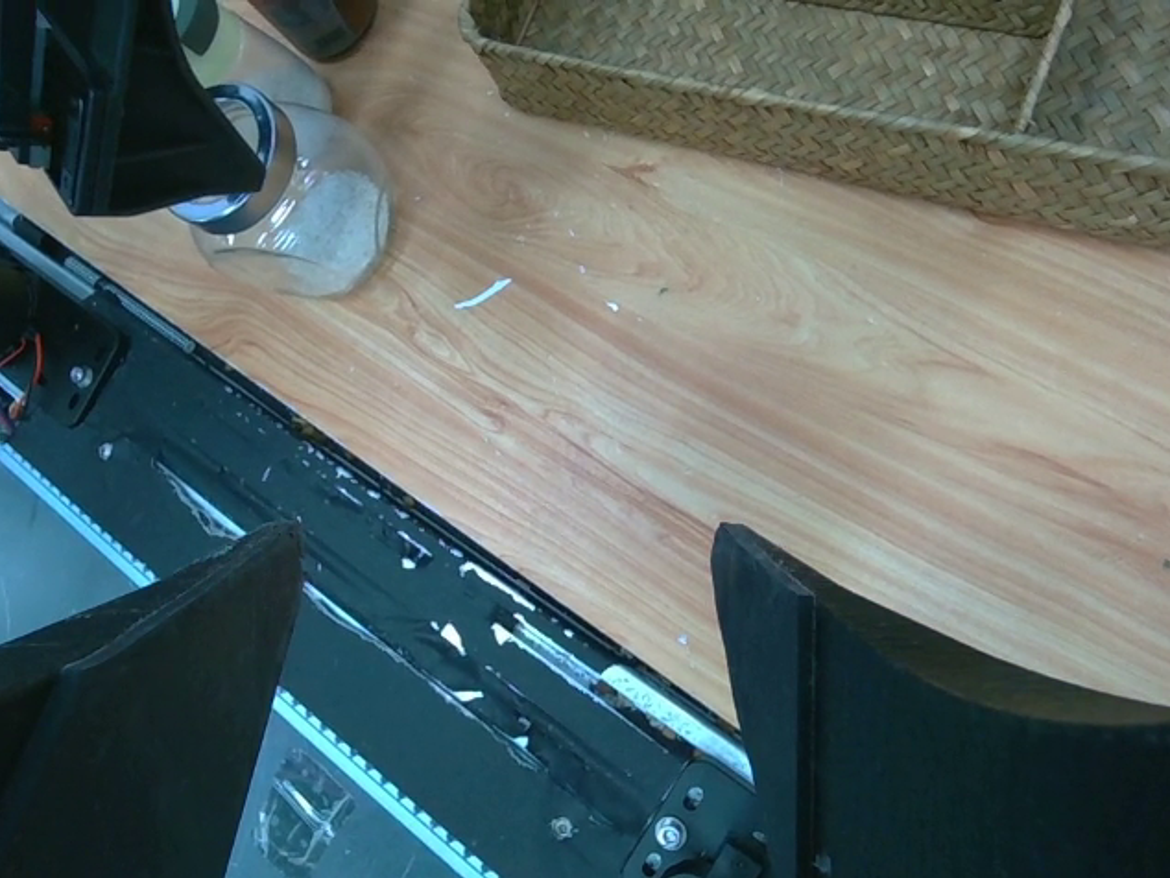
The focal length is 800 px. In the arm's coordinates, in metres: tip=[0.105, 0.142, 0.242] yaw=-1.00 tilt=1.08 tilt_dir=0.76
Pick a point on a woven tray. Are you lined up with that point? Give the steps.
Woven tray: pixel (1115, 128)
Going straight down, the gripper lands at: (691, 566)
Error right in the picture ≈ 0.184 m
Error up in the picture ≈ 0.181 m
Picture right, in the arm's axes = (cos(yaw), sin(yaw)) = (cos(-1.00), sin(-1.00)) = (0.540, -0.841)
Picture up, in the arm's axes = (-sin(yaw), cos(yaw)) = (0.841, 0.540)
Move = error right × picture right + error up × picture up = 0.184 × (0.540, -0.841) + 0.181 × (0.841, 0.540) = (0.252, -0.057) m
Target = tip + move = (0.105, 0.142) + (0.252, -0.057) = (0.357, 0.085) m
Length of the move = √(0.252² + (-0.057)²) = 0.258 m
Lined up (within 0.02 m)? 0.258 ≥ 0.02, so no
